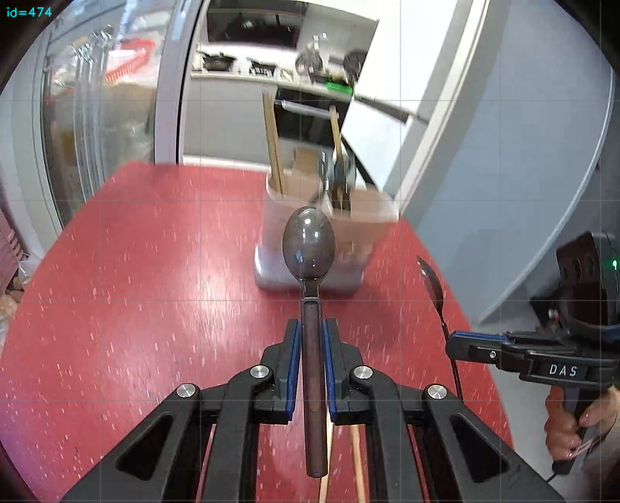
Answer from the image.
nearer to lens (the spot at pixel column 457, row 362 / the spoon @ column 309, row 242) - the spoon @ column 309, row 242
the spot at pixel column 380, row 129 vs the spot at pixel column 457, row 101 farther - the spot at pixel column 380, row 129
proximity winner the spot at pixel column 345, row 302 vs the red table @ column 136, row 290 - the red table @ column 136, row 290
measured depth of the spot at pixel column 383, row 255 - 455mm
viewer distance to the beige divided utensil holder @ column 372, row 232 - 294mm
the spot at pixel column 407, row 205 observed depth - 603mm
